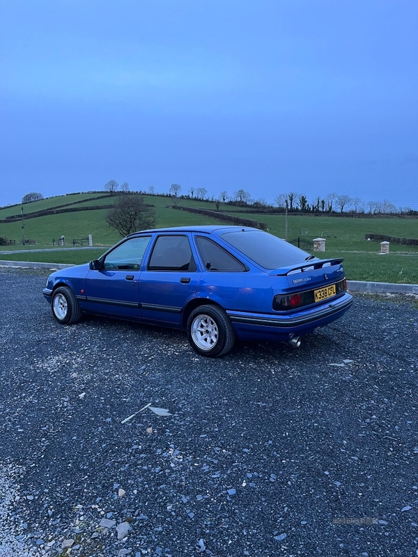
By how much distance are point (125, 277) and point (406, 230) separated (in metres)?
60.0

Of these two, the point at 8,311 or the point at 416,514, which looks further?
the point at 8,311

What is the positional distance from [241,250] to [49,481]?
304 cm

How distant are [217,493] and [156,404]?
1.33 m

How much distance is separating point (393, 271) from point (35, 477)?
1136cm

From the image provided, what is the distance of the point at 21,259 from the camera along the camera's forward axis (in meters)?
19.6

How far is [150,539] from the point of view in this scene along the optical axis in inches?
87.1

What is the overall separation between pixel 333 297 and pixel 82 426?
3.19m

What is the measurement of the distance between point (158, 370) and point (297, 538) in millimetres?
2632

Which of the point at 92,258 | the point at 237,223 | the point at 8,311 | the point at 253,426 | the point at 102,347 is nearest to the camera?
the point at 253,426

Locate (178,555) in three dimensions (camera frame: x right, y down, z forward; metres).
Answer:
(-0.15, 1.41, 2.10)

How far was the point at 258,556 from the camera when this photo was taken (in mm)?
2080

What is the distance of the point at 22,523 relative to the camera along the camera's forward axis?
2371mm

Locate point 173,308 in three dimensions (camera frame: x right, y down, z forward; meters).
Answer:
(-0.44, 0.37, 5.16)

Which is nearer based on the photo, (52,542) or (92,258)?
(52,542)

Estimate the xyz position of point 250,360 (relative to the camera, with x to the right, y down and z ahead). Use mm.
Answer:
(480, 948, 4793)

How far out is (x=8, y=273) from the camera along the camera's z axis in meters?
14.6

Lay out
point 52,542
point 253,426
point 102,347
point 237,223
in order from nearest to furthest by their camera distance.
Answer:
1. point 52,542
2. point 253,426
3. point 102,347
4. point 237,223

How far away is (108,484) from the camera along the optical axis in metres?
2.68

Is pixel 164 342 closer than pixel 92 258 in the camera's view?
Yes

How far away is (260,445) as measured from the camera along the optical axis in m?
3.05

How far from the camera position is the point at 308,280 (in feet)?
15.0

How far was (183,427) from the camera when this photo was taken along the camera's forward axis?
3.34 m
